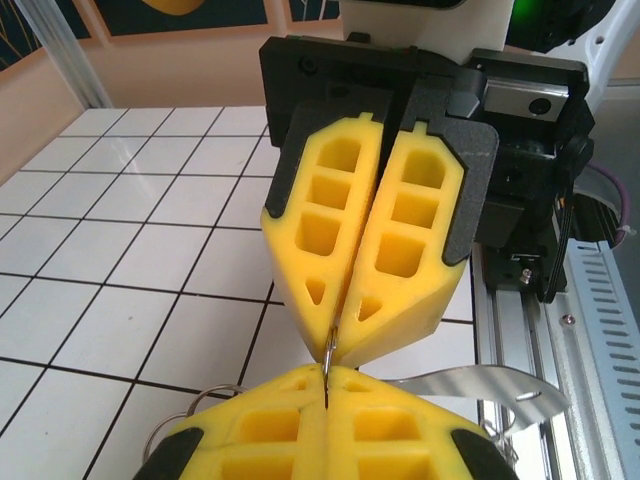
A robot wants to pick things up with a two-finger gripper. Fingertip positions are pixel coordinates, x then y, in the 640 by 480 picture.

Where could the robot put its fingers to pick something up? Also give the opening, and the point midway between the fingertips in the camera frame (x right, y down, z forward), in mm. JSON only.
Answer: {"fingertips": [[456, 360], [503, 423]], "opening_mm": 41, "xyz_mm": [92, 85, 226]}

